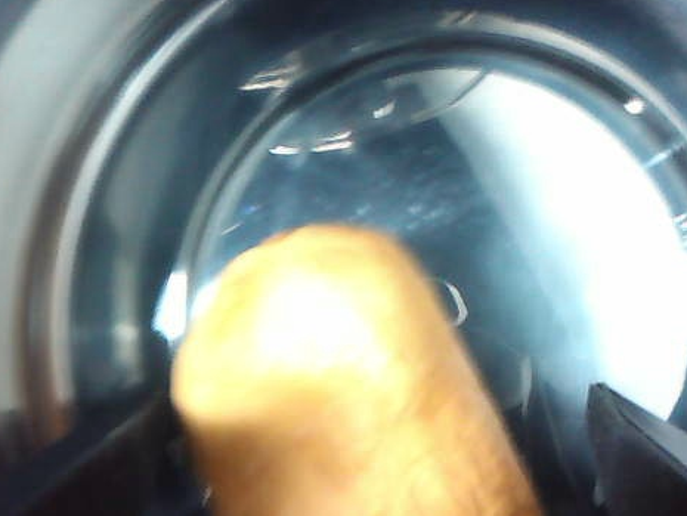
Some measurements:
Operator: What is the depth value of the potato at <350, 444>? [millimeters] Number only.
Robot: 99
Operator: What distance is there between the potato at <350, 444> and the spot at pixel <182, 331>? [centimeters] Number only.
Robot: 8.5
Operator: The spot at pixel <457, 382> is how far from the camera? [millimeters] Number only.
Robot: 106
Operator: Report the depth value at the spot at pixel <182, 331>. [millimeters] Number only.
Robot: 173
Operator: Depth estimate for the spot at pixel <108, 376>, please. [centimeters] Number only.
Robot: 16.0
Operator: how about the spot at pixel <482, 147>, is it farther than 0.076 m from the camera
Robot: Yes.
